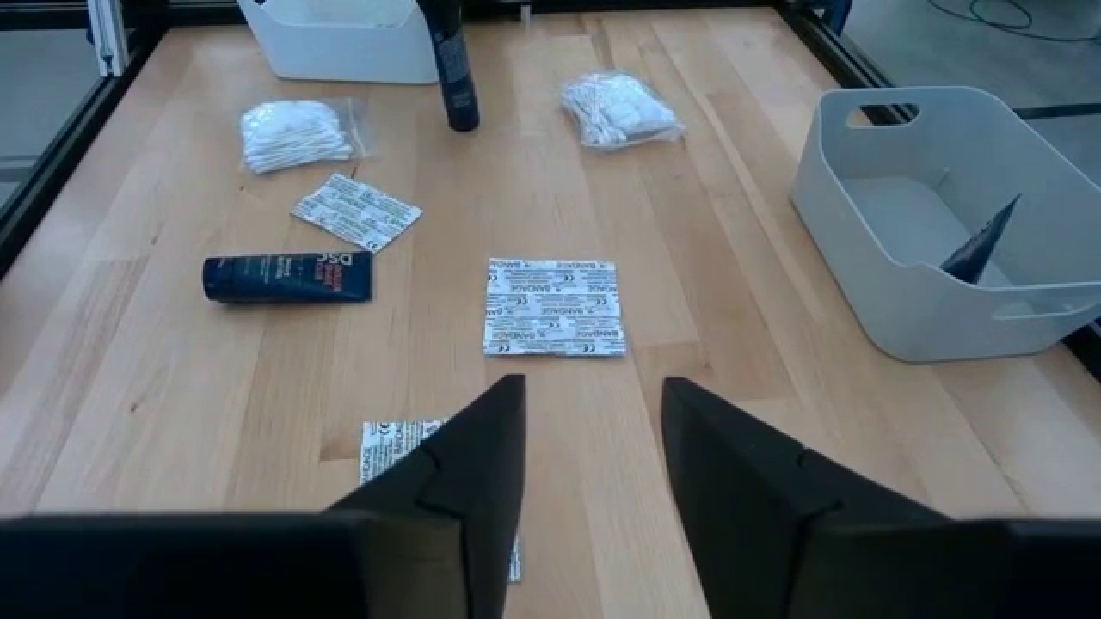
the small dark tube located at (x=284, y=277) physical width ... 3.2 cm
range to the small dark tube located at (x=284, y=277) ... 36.6 cm
